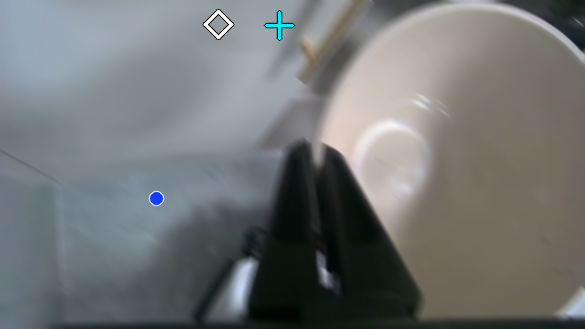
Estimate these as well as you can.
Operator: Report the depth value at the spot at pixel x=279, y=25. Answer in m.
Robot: 0.279 m
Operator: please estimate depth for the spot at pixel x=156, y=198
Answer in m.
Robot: 0.751 m
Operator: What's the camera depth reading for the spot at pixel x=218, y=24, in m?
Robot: 0.258 m
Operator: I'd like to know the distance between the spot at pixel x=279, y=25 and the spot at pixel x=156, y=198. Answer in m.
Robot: 0.614 m
